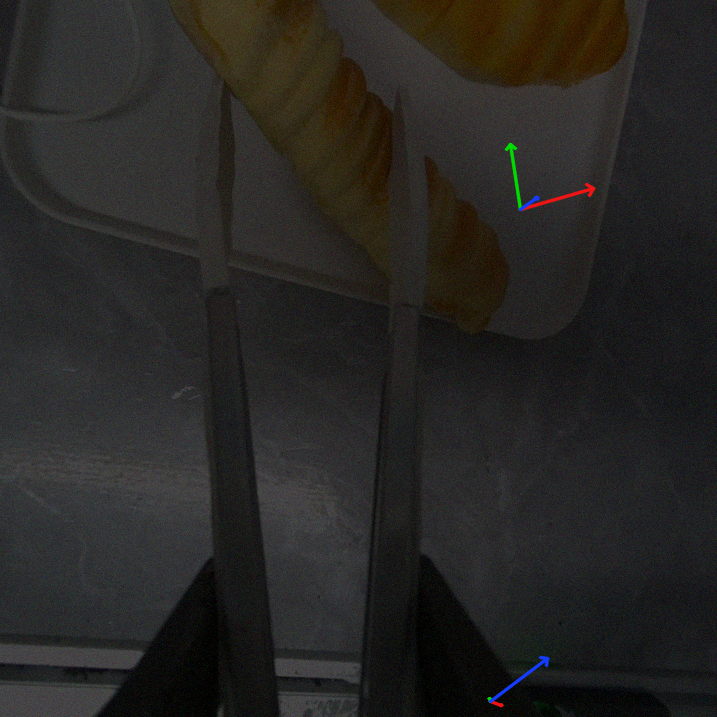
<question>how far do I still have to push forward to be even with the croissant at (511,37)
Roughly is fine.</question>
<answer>Around 7 inches.</answer>
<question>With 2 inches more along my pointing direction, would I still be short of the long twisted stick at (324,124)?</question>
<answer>Yep.</answer>
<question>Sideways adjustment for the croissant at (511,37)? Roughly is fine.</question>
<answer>Right 4 inches.</answer>
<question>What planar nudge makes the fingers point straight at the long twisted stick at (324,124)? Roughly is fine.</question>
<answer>Right 0 inches / up 4 inches.</answer>
